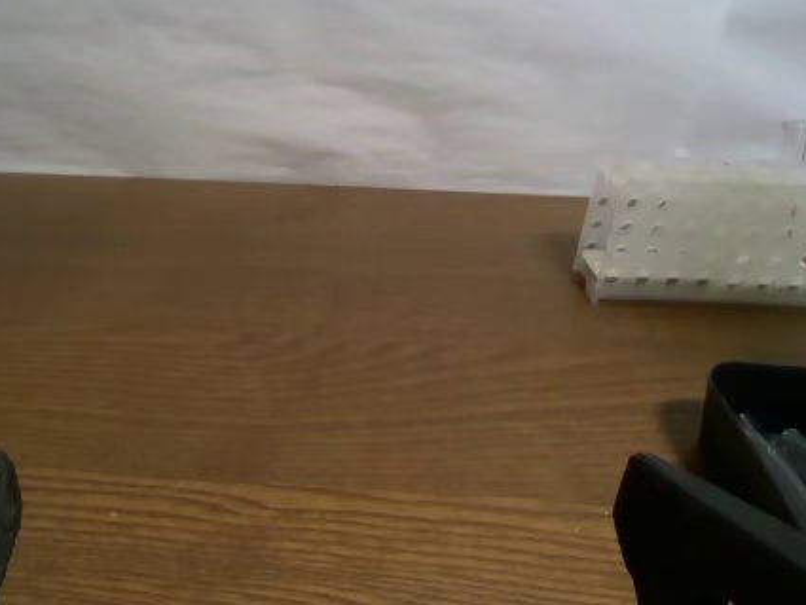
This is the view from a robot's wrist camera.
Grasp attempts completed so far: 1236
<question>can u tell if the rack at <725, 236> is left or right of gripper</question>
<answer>Right!</answer>
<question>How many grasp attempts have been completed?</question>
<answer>1236 grasp attempts</answer>
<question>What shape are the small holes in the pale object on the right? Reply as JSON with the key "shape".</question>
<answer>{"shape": "round"}</answer>
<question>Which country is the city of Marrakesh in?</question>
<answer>Marrakesh is in Morocco.</answer>
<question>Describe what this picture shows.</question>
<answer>A brown wood-grain tabletop in front of a white, wrinkled backdrop, with a pale rack full of holes and a black open container on the right, and dark gripper fingers at the lower edges.</answer>
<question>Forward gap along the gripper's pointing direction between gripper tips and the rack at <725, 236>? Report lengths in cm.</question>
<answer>Still 33.2 centimetres.</answer>
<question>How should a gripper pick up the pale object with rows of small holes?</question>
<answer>Grip it gently but firmly and keep it level, so that anything resting in it doesn't tip out.</answer>
